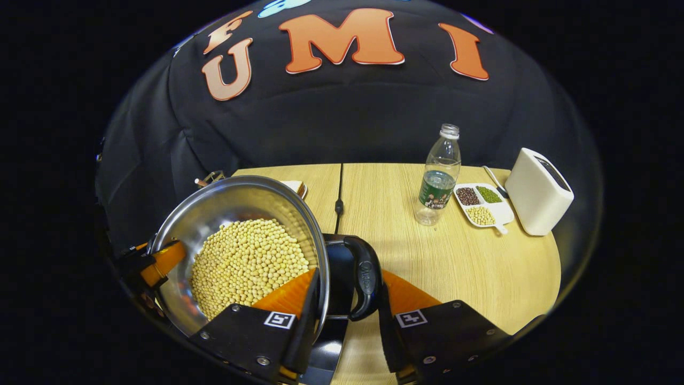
Depth-wise, how much farther is the point at (211, 133) than the point at (278, 189)? Reply in plain English.
The point at (211, 133) is 15 in farther back.
depth of the point at (227, 263)
Reply in plain English.
7 in.
how far between the point at (211, 133) and the point at (227, 263)
Reply in plain English.
It's about 29 in.
Which is the far one, the point at (200, 177) or the point at (219, 255)? Reply in plain English.
I'd go with the point at (200, 177).
Camera-to-point at (200, 153) range? Reply in plain English.
23 in from the camera.
In this picture, how far from the camera is the point at (294, 293)? Reply in plain English.
4 in from the camera.
